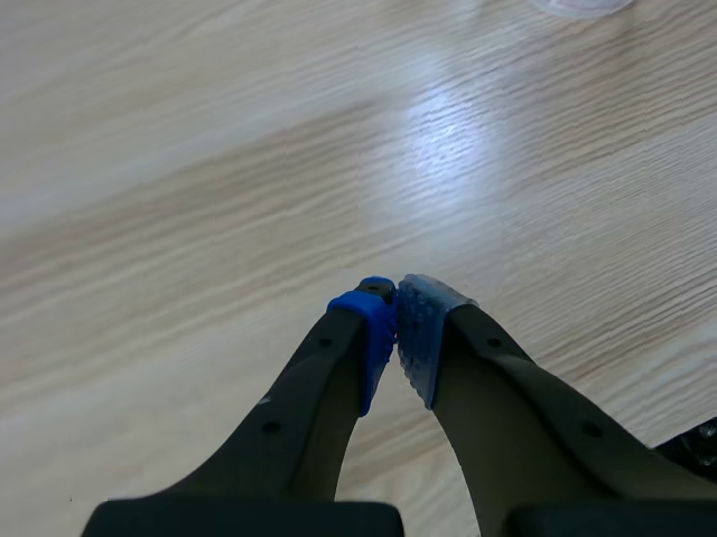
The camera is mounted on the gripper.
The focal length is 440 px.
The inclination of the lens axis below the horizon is 75°.
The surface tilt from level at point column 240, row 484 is 59°.
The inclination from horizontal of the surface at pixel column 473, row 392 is 76°.
